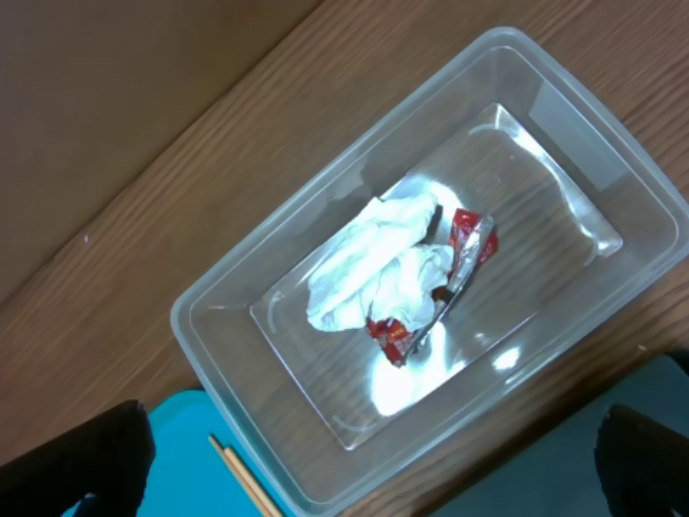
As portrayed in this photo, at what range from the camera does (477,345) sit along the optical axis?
0.382 metres

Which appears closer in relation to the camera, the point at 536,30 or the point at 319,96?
the point at 536,30

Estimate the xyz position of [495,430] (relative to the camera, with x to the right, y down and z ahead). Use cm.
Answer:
(12.5, 14.1, 37.6)

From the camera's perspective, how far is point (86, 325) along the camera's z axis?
0.491 m

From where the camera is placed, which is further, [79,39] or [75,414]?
[75,414]

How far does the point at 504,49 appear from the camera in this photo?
29.5cm

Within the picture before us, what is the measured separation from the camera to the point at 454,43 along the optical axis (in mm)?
404

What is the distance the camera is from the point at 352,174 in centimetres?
33.0

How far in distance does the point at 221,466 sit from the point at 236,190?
258mm

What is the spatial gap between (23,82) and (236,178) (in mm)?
176

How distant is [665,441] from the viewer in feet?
0.234

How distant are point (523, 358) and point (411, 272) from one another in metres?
0.117

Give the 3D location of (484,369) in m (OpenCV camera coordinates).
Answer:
(0.116, 0.092, 0.380)

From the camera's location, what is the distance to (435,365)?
39.1 cm

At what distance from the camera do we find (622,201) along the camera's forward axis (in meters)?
0.317

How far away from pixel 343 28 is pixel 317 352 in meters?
0.300

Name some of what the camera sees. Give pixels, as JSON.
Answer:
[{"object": "clear tub", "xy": [570, 160]}]

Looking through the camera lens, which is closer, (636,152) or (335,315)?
(636,152)
